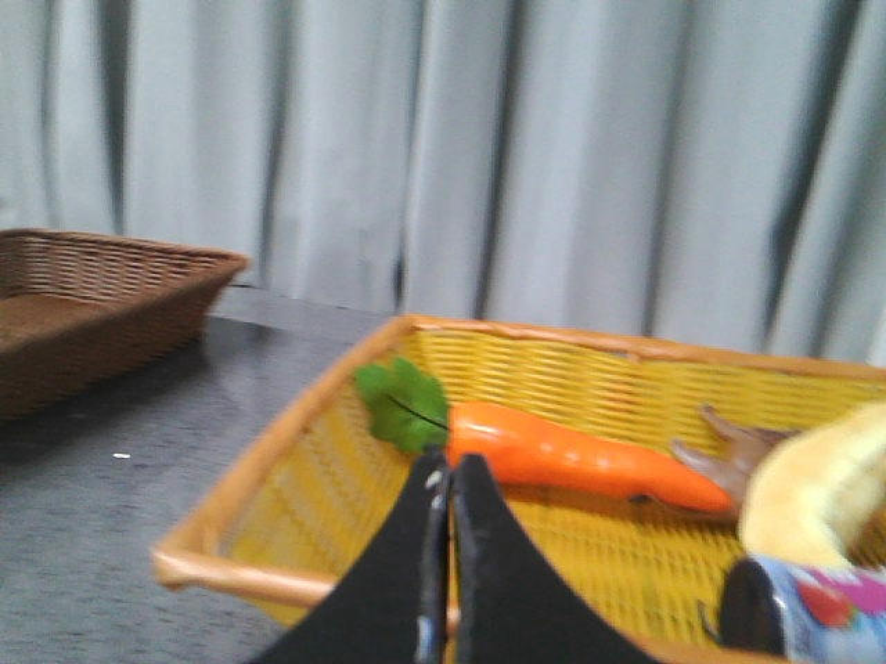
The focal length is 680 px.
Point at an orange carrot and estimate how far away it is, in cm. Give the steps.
Position in the image: (528, 450)
Endpoints: (449, 430), (732, 505)
Span in pixels = √((732 − 449)² + (505 − 430)²) = 293 px
Actual span ≈ 14.3 cm
Depth = focal length × actual span / span in pixels = 680 × 14.3 / 293 = 33.2 cm
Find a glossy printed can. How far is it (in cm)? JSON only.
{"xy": [795, 612], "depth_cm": 21.1}
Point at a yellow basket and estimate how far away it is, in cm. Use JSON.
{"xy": [272, 538], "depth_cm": 23.8}
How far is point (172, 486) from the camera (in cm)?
34.7
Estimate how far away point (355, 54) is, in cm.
62.3
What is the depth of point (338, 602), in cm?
7.2
